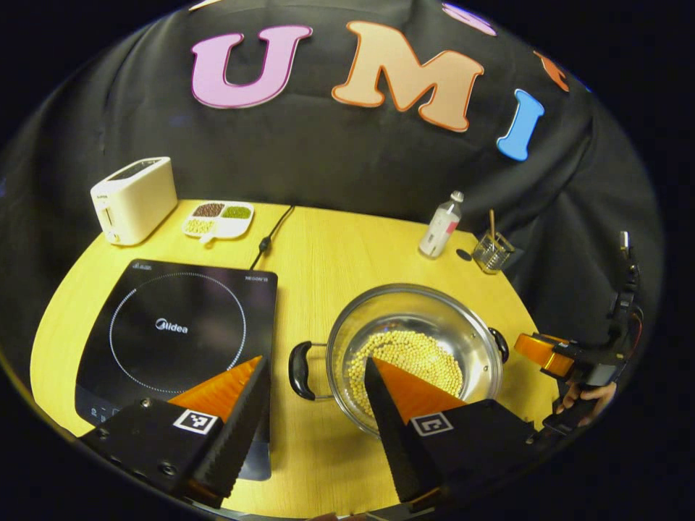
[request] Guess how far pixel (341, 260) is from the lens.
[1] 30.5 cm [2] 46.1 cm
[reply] 2
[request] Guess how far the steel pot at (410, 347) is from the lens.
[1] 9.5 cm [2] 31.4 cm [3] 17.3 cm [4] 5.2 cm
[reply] 2
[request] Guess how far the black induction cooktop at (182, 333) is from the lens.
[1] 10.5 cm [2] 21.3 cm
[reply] 2
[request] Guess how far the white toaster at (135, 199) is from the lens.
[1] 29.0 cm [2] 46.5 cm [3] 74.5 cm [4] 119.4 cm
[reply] 1
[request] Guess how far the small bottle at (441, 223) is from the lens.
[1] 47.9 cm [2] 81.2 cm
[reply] 1
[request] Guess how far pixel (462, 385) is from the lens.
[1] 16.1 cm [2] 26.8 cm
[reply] 2
